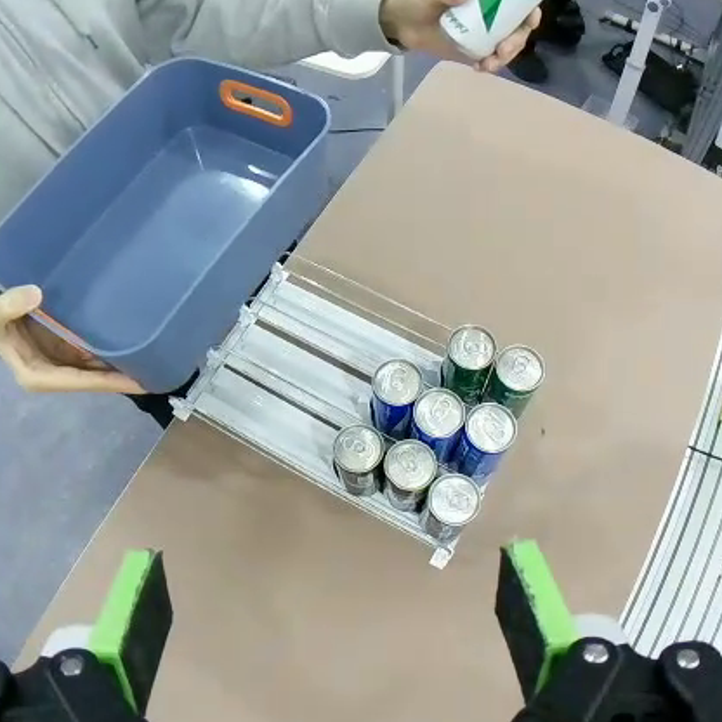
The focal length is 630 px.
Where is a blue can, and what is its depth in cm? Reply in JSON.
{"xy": [492, 426], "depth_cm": 59.6}
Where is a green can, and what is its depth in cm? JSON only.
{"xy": [472, 347], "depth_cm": 63.2}
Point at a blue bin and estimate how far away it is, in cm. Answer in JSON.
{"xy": [151, 231], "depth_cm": 62.9}
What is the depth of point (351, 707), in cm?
61.9
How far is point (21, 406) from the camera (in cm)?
177.0
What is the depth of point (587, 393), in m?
0.752
